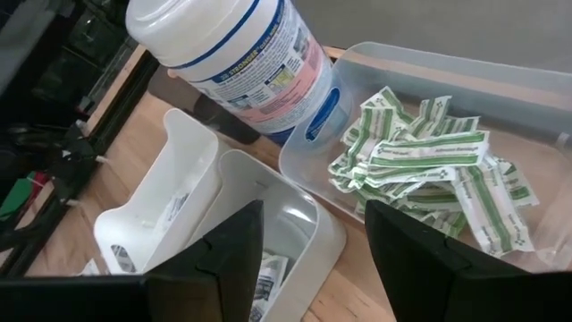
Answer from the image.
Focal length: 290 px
how far do I still have to push forward to be even with the green-and-white strip at (451, 150)
Answer:
roughly 9.8 cm
If I wanted my jaws lined up with the white canister at (239, 47), how far would I slide sideways?
Answer:
4.6 cm left
How far must you still advance to be level with the white canister at (239, 47)?
Answer:
roughly 11.2 cm
L/R offset to the green-and-white strip at (451, 150) from the tips?
Answer:
10.3 cm right
